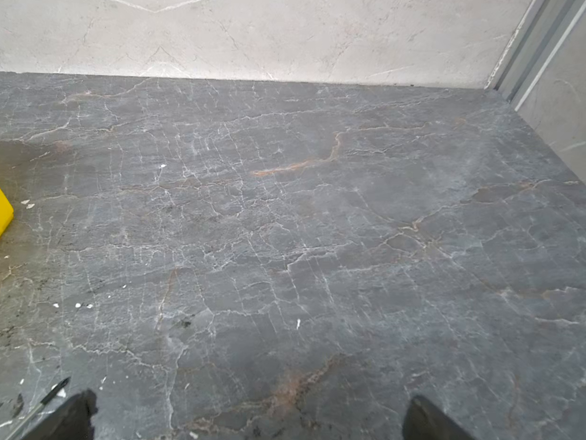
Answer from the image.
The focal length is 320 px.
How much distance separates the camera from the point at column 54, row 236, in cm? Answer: 21.0cm.
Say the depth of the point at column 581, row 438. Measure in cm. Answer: 17.7cm.
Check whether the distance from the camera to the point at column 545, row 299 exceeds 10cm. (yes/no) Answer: Yes.
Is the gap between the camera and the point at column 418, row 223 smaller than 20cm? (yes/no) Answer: No.
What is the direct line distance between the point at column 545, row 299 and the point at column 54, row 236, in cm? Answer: 33.9cm.
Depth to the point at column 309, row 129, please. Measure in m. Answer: 0.336m.
